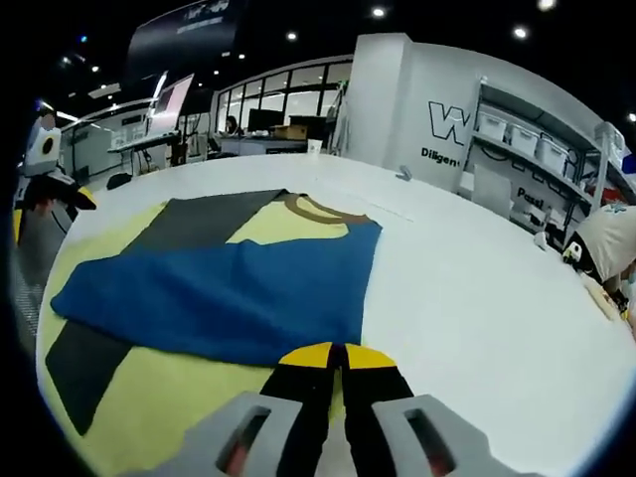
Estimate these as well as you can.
Estimate the camera's range to pixel x=417, y=131.
215.4 cm

Is the distance from the camera to pixel x=390, y=211 greater than the distance to pixel x=202, y=400? Yes or no?
Yes

Is the separation between pixel x=165, y=333 and the camera under 5 cm? Yes or no?
No

Kindly provide the distance between pixel x=202, y=400 and pixel x=165, y=333.
5.5 cm

What is the direct line distance between pixel x=291, y=128 and pixel x=400, y=98?
140.2 cm

What's the distance from my viewpoint to pixel x=291, y=128?
212.6 cm

Say which is more distant from the camera: pixel x=256, y=384 or pixel x=400, y=98.
Pixel x=400, y=98

